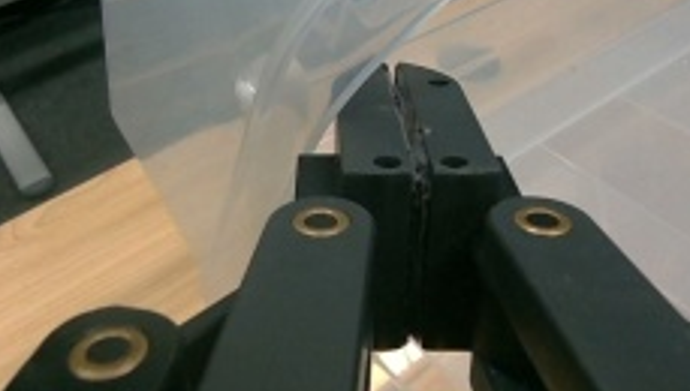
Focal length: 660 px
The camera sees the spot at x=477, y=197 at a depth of 0.086m.
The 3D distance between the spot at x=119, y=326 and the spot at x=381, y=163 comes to 0.041m.
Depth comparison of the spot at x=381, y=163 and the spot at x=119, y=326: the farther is the spot at x=381, y=163.
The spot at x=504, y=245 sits 0.074m from the camera.
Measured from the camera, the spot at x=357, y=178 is 0.086m away.
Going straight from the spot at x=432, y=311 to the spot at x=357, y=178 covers 0.021m.
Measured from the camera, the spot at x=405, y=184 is 0.086m away.
